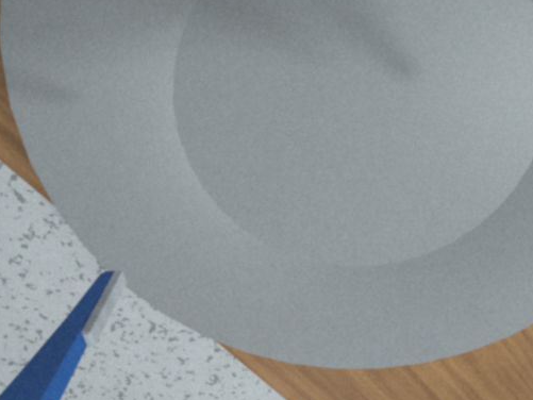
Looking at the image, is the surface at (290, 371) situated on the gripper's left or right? left
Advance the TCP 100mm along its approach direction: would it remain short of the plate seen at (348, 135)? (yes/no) no
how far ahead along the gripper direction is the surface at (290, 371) The surface at (290, 371): 2.9in.
